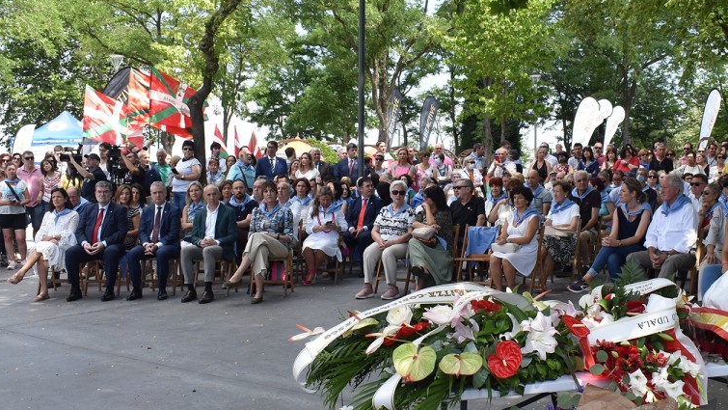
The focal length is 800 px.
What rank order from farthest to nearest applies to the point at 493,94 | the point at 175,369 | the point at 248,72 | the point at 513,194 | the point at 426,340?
1. the point at 248,72
2. the point at 493,94
3. the point at 513,194
4. the point at 175,369
5. the point at 426,340

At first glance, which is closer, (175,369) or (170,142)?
(175,369)

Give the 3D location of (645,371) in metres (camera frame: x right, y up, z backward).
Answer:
(1.20, -0.71, -3.36)

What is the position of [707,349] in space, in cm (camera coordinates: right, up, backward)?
(174, -73, -396)

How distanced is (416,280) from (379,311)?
258 inches

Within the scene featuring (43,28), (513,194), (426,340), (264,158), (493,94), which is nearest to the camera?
(426,340)

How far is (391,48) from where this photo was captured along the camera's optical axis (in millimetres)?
32316

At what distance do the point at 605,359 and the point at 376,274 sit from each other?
7079mm

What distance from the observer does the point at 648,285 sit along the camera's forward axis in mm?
3906

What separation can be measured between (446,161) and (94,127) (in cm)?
804

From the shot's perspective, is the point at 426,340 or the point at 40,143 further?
the point at 40,143

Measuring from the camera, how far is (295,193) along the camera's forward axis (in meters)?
11.5

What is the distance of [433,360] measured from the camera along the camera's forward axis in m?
3.17

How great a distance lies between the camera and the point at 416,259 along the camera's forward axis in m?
9.41

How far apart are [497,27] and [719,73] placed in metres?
20.1

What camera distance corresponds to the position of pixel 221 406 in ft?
18.4

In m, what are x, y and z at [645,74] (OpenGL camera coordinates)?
(16.81, 7.76, -46.22)

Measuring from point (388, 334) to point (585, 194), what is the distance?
7.72 metres

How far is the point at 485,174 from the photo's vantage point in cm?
1766

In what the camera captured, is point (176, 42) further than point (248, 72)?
No

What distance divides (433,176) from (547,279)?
4.91 m

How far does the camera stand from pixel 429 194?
31.6 ft

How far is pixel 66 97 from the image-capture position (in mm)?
44295
